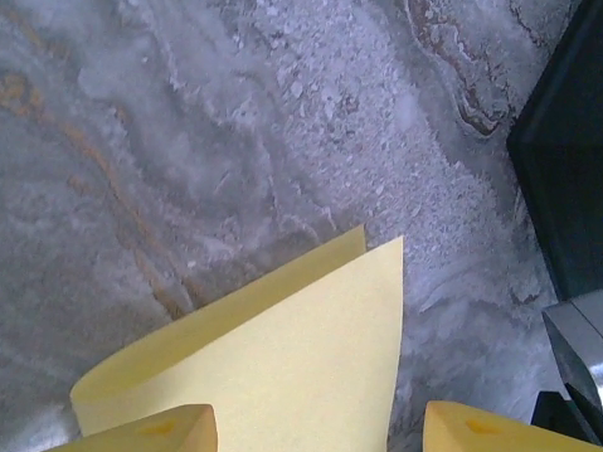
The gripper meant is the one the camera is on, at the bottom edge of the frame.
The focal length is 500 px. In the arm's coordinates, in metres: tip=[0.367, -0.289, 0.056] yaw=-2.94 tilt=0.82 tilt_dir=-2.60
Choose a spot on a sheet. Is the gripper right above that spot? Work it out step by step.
Sheet: pixel (281, 359)
Where the gripper would land: (210, 369)
Gap right in the picture ≈ 0.023 m
Gap up in the picture ≈ -0.006 m (measured in the arm's xy plane; from this camera angle, the point appears above the landing spot)
Picture right, in the arm's axes = (cos(yaw), sin(yaw)) = (cos(-2.94), sin(-2.94)) = (-0.980, -0.200)
Picture up, in the arm's axes = (-sin(yaw), cos(yaw)) = (0.200, -0.980)
Move = gap right × picture right + gap up × picture up = 0.023 × (-0.980, -0.200) + (-0.006) × (0.200, -0.980) = (-0.024, 0.001) m
New position = tip + move = (0.367, -0.289) + (-0.024, 0.001) = (0.343, -0.288) m
Length of the move = √((-0.024)² + 0.001²) = 0.024 m
Lined up (within 0.02 m)? 0.024 ≥ 0.02, so no
